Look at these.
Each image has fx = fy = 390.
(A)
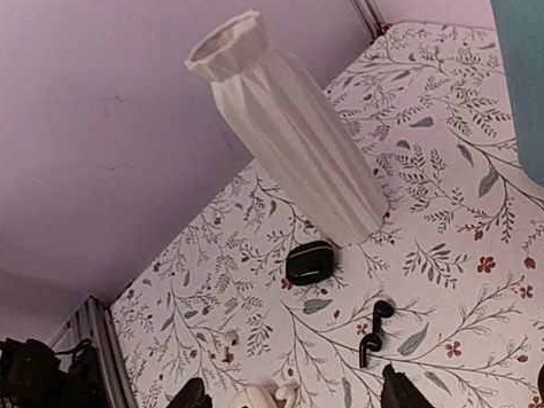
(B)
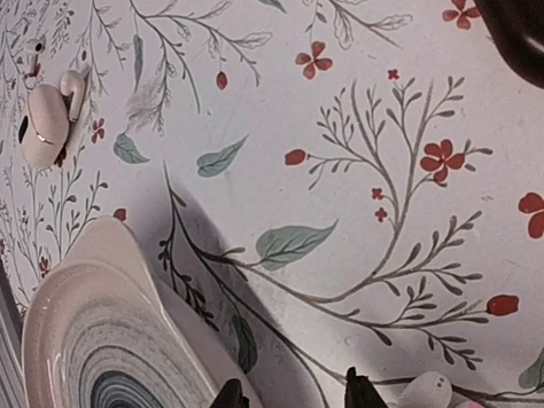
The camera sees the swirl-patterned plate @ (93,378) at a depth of 178 millimetres.
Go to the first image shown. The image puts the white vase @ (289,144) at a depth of 305 millimetres.
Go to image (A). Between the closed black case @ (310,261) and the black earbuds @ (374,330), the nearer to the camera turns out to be the black earbuds.
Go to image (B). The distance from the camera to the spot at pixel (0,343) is 283 millimetres.
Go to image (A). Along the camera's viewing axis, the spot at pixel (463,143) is 391 millimetres out.
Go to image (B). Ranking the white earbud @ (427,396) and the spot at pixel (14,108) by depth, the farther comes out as the spot at pixel (14,108).
